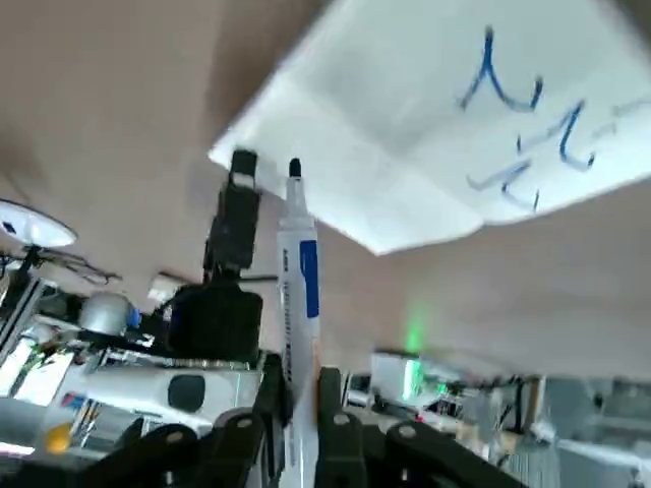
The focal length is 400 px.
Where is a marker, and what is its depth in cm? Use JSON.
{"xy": [297, 229], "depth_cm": 13.0}
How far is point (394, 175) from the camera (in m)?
0.31
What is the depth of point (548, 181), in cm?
27.4
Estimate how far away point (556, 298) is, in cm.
46.8
